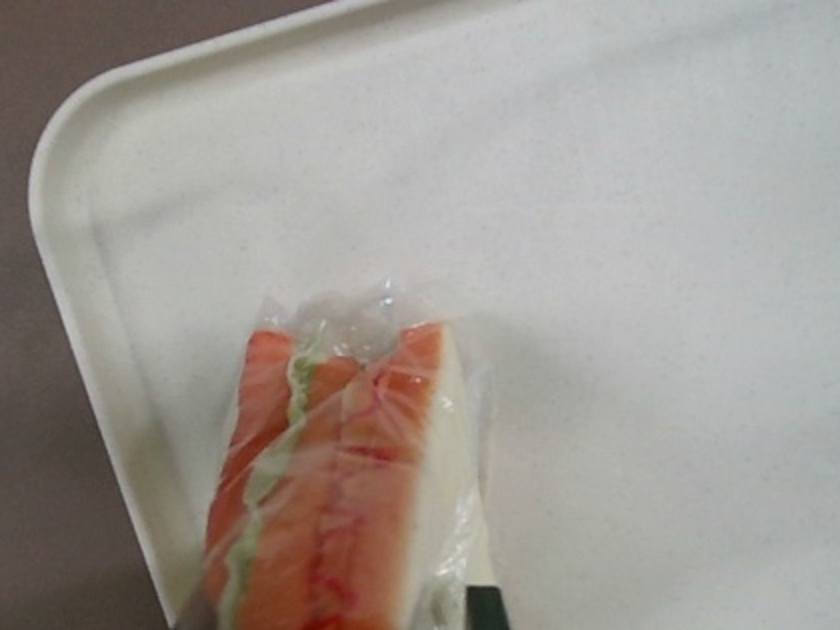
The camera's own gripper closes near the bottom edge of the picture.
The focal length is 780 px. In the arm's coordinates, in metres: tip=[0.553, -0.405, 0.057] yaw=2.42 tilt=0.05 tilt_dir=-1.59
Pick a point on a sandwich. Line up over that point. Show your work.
Sandwich: at (337, 507)
Going straight down, the gripper lands at: (353, 622)
Error right in the picture ~ -0.003 m
Error up in the picture ~ 0.027 m
Picture right, in the arm's axes = (cos(yaw), sin(yaw)) = (cos(2.42), sin(2.42)) = (-0.751, 0.661)
Picture up, in the arm's axes = (-sin(yaw), cos(yaw)) = (-0.661, -0.751)
Move = error right * picture right + error up * picture up = -0.003 * (-0.751, 0.661) + 0.027 * (-0.661, -0.751) = (-0.016, -0.022) m
Goal = tip + move = (0.553, -0.405) + (-0.016, -0.022) = (0.537, -0.427) m
Distance to move = sqrt((-0.016)**2 + (-0.022)**2) = 0.027 m
Lined up before moving (within 0.02 m)? 0.027 >= 0.02, so no
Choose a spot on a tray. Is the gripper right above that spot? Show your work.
Tray: at (727, 245)
Going straight down, the gripper lands at: (353, 622)
Error right in the picture ~ 0.094 m
Error up in the picture ~ 0.080 m
Picture right, in the arm's axes = (cos(yaw), sin(yaw)) = (cos(2.42), sin(2.42)) = (-0.751, 0.661)
Picture up, in the arm's axes = (-sin(yaw), cos(yaw)) = (-0.661, -0.751)
Move = error right * picture right + error up * picture up = 0.094 * (-0.751, 0.661) + 0.080 * (-0.661, -0.751) = (-0.123, 0.002) m
Goal = tip + move = (0.553, -0.405) + (-0.123, 0.002) = (0.430, -0.403) m
Distance to move = sqrt((-0.123)**2 + 0.002**2) = 0.123 m
Lined up (within 0.02 m)? 0.123 >= 0.02, so no
